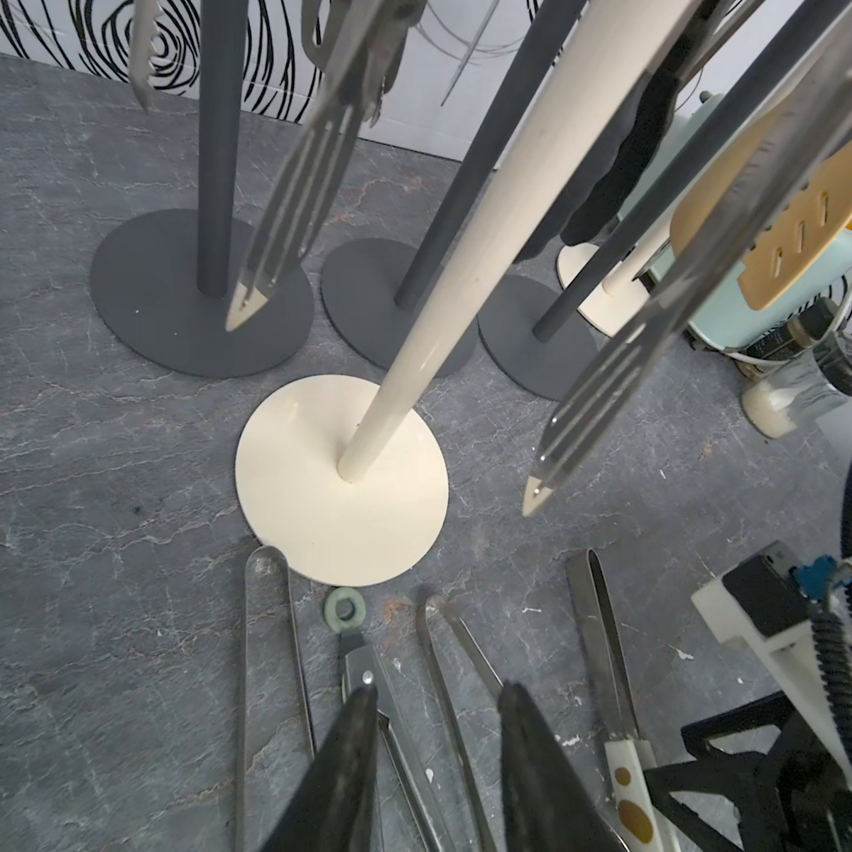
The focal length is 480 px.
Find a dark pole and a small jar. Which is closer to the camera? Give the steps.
Dark pole: at (475, 161), depth: about 29.8 cm
Small jar: at (831, 374), depth: about 48.3 cm
Compare the depths: 29.8 < 48.3
Closer to the camera: dark pole
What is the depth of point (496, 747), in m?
0.27
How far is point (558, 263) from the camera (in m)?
0.53
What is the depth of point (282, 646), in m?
0.25
